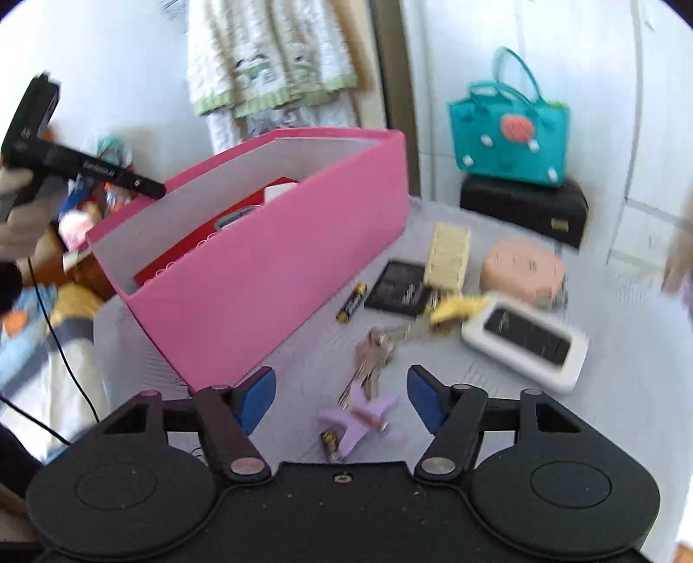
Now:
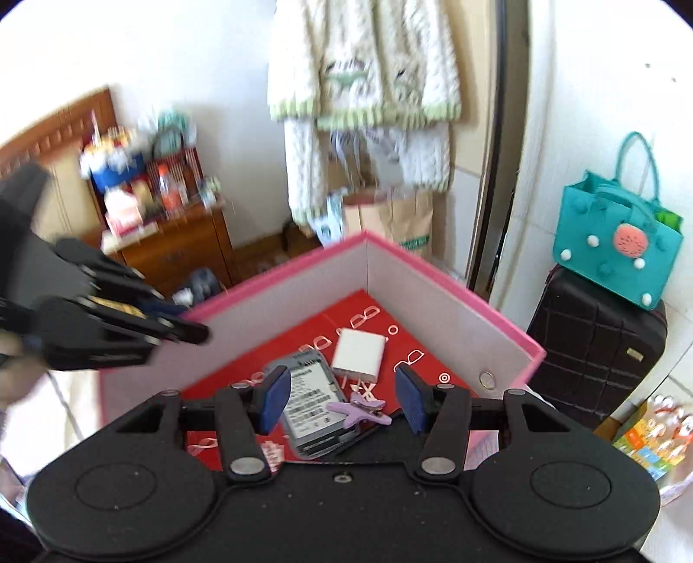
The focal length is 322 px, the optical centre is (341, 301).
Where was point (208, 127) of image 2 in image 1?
[141, 146]
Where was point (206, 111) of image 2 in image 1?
[137, 132]
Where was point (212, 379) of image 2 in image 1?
[174, 248]
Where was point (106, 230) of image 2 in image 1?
[65, 252]
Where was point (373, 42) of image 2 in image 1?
[271, 37]
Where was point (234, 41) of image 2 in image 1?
[154, 66]
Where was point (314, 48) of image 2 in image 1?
[223, 50]
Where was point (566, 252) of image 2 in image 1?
[467, 158]
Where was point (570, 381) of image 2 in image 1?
hidden
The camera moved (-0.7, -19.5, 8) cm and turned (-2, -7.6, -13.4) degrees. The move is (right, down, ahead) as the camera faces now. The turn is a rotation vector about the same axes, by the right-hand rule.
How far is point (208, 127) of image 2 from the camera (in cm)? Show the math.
Match in image 1: (141, 146)
Lens distortion: too large to triangulate
Estimated depth ≈ 117.9 cm
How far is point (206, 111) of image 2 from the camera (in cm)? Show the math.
Match in image 1: (137, 132)
Lens distortion: too large to triangulate
Estimated depth ≈ 113.0 cm
